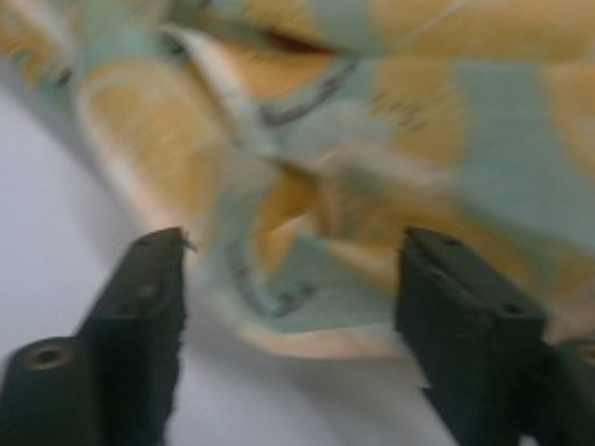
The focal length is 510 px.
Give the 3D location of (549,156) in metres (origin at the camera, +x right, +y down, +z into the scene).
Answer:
(0.048, -0.013, 0.102)

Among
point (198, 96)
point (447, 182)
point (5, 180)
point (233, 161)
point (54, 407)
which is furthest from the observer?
point (5, 180)

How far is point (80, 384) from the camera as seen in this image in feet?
0.192

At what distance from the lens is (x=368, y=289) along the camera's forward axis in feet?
0.348

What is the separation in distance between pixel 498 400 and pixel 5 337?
5.48 inches

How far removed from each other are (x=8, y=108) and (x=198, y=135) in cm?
12.5

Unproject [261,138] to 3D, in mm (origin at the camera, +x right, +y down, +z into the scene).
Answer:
(-9, -20, 117)

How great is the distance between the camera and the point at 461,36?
4.50 inches

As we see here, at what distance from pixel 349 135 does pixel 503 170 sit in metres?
0.037

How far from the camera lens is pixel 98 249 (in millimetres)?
162

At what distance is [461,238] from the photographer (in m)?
0.094

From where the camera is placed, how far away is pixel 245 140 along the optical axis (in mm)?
120

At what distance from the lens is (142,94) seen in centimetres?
14.5

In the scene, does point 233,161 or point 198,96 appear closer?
point 233,161

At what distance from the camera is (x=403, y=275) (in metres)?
0.094

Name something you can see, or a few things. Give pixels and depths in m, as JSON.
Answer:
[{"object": "cloth", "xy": [305, 298], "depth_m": 0.109}]

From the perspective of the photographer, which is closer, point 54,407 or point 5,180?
point 54,407

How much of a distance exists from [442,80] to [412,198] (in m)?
0.034
